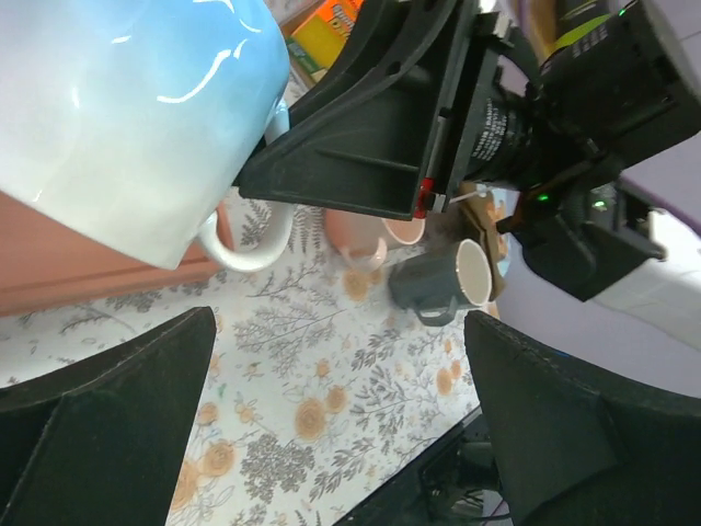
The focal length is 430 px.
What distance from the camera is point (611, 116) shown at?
214 mm

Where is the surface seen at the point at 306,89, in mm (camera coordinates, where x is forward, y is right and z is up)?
(534, -45, 221)

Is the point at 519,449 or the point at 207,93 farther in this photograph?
the point at 207,93

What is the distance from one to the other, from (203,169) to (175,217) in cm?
1.7

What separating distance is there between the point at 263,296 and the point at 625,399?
1.248 ft

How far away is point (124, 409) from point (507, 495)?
95mm

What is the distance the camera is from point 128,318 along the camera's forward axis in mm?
334

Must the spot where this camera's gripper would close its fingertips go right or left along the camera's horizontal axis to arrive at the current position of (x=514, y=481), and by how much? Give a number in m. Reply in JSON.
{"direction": "right", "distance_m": 0.044}

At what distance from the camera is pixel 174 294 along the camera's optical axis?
14.35 inches

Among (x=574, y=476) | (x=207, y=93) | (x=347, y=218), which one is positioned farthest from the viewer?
(x=347, y=218)

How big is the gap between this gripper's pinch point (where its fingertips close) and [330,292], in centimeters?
35.0

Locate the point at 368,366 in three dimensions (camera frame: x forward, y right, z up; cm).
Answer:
(51.9, 3.2, -12.0)

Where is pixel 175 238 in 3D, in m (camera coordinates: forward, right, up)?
(0.139, -0.054, 0.009)

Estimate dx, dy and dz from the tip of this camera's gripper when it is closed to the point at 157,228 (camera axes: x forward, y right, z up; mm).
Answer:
(-18, -55, 30)

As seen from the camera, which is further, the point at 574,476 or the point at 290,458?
the point at 290,458

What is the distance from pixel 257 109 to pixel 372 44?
3.53 inches

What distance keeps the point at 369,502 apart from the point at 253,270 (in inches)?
15.41

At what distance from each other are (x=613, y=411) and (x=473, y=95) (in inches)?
6.36

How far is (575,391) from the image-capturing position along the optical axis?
0.08 metres

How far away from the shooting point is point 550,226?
252mm

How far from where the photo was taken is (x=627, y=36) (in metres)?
0.20

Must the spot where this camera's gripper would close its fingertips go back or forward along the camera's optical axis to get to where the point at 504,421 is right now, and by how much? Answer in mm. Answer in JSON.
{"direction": "back", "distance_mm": 38}

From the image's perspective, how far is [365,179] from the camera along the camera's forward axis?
0.20 m

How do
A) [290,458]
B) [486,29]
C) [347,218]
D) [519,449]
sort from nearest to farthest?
[519,449], [486,29], [290,458], [347,218]

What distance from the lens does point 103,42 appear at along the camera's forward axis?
105 mm

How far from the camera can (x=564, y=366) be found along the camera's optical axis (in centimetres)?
9.2

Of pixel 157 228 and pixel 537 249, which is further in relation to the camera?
pixel 537 249
